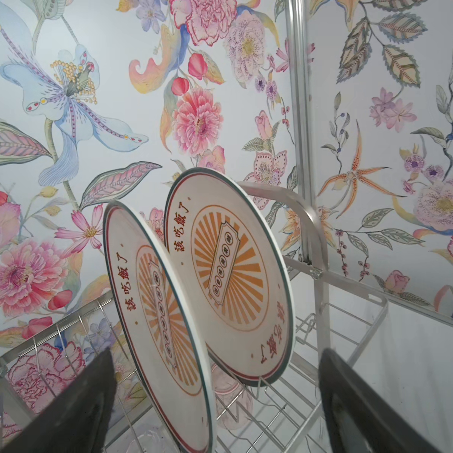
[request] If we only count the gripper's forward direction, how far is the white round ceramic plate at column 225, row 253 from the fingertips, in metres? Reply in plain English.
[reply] Counting only the direction the gripper points, the white round ceramic plate at column 225, row 253 is ahead of the jaw tips by 0.152 metres.
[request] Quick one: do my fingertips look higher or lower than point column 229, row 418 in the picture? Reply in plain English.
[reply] The fingertips are higher in the picture.
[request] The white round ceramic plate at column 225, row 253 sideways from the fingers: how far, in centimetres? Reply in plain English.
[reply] The lateral move that lines the hand up with the white round ceramic plate at column 225, row 253 is 1.0 centimetres to the right.
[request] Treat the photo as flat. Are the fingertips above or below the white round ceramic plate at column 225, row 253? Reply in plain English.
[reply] The fingertips appear below the white round ceramic plate at column 225, row 253 in the photo.
